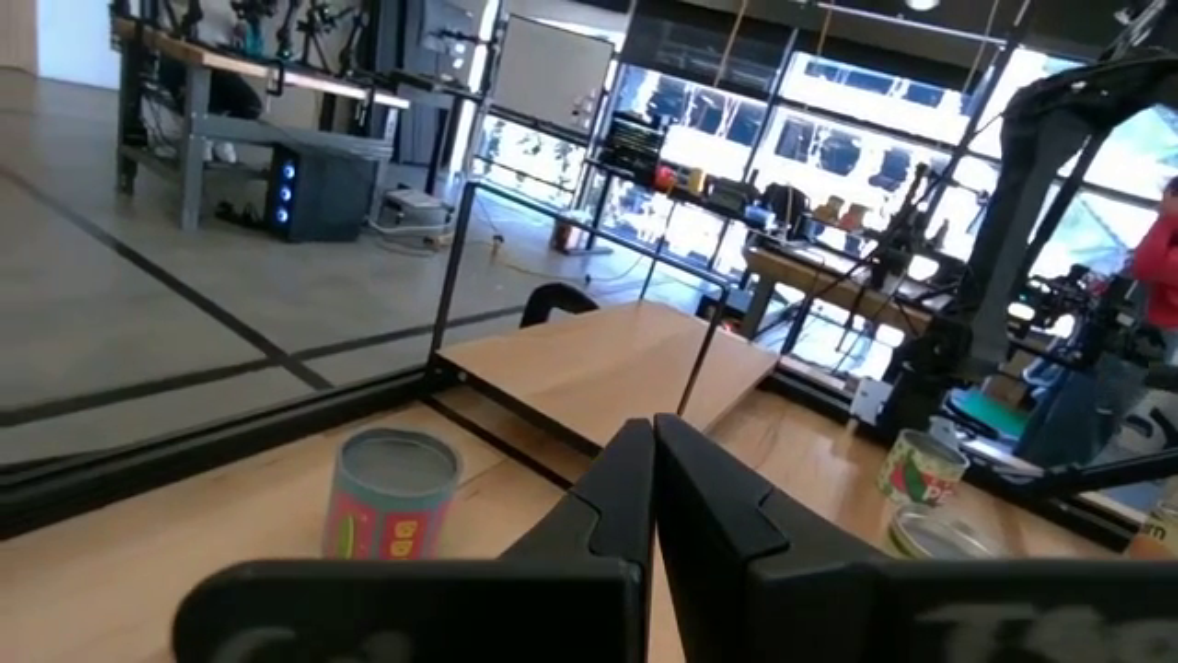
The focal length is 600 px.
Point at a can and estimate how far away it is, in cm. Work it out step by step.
Position in the image: (398, 468)
Opposite edges: (333, 488), (447, 507)
Span in the image = √((447 − 333)² + (507 − 488)²) = 116 px
Real span ≈ 5.6 cm
Distance = focal length × real span ÷ span in the image = 600 × 5.6 ÷ 116 = 29.0 cm
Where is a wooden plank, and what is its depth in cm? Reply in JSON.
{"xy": [595, 367], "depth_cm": 53.8}
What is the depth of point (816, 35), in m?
3.842
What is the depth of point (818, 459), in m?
0.612
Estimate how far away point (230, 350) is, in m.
2.084
